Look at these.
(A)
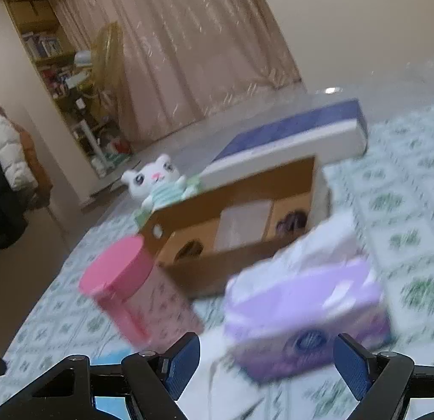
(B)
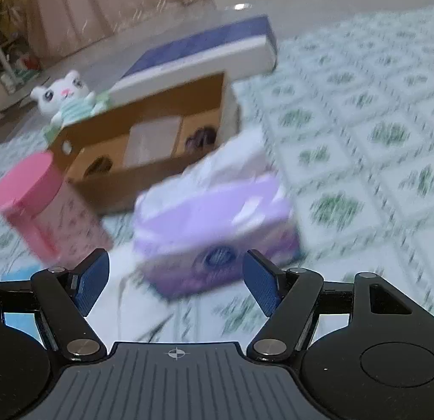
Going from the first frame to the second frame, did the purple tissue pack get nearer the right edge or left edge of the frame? left edge
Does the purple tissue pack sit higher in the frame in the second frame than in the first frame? yes
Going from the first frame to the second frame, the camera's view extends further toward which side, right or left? right
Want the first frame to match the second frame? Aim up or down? down
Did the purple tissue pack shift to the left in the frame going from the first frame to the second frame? yes
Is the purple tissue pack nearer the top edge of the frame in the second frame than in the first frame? yes
